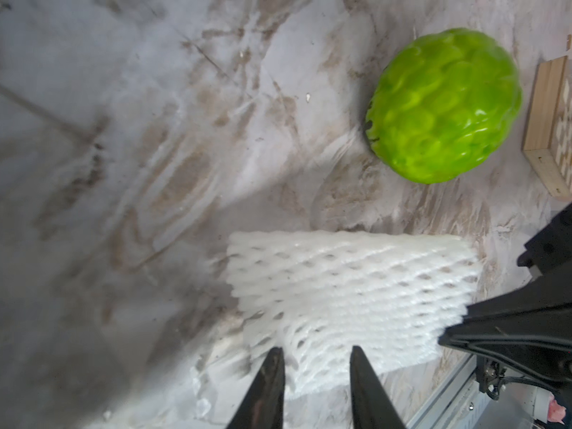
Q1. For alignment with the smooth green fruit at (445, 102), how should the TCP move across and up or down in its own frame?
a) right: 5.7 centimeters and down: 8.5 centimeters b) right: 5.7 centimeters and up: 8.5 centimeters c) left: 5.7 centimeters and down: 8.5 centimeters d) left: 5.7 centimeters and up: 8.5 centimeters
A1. b

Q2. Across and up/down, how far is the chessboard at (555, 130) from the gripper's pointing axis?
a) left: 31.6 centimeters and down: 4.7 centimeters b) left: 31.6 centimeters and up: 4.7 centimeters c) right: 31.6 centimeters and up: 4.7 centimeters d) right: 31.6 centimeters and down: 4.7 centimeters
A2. c

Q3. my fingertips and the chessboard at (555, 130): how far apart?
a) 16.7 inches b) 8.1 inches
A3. a

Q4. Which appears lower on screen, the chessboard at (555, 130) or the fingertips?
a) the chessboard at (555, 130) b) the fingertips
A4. b

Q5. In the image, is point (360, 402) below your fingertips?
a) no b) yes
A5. b

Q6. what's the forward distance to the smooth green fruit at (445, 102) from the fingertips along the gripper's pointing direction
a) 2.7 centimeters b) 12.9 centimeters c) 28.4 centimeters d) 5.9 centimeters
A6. d

